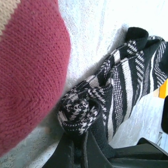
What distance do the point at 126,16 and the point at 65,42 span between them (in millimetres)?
117

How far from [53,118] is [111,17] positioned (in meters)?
0.10

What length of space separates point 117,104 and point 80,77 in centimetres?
4.5

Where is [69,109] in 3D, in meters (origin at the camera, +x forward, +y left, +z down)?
(0.082, 0.009, 0.015)

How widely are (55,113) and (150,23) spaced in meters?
0.20

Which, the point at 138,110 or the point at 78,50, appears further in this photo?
the point at 138,110

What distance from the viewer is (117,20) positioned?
0.13 m

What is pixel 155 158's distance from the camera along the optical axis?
133mm

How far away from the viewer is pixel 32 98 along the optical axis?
4.6 cm

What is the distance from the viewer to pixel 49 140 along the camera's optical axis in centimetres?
9.1

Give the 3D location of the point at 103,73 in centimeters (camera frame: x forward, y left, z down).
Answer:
(11.5, -1.6, -0.9)

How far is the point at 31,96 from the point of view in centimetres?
4.6

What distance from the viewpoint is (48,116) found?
0.09 meters

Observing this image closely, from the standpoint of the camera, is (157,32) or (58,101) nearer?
(58,101)

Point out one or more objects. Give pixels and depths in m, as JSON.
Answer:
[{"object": "black-and-white sock", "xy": [128, 80], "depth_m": 0.128}, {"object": "peach sock", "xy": [16, 80], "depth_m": 0.045}]

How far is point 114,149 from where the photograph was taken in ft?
0.41

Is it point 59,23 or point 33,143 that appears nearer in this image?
point 59,23

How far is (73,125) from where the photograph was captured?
3.01 inches
